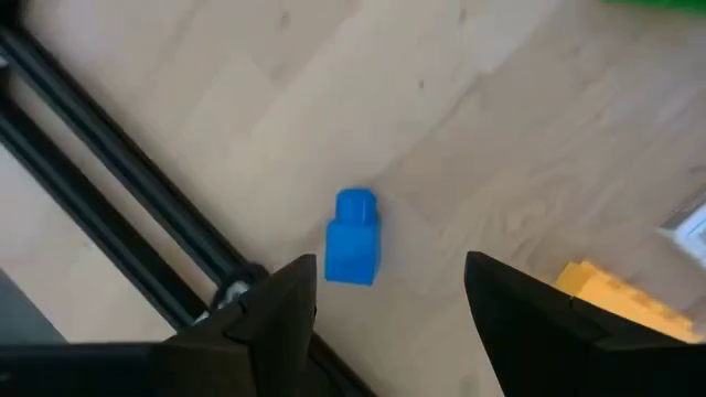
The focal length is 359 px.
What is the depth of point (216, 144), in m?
0.267
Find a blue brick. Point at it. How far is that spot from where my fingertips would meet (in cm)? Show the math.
Where the fingertips would meet: at (388, 264), depth ≈ 11.0 cm
Blue brick: at (353, 238), depth ≈ 22.6 cm
Forward = object depth − fingertip depth = 22.6 − 11.0 = 11.6 cm
Right of the fingertips ≈ -1.2 cm
Down from the fingertips ≈ 0.4 cm
Distance = √(forward² + right² + down²) = √(11.6² + (-1.2)² + 0.4²) = 11.7 cm
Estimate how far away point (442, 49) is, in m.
0.219
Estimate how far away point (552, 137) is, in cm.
21.4
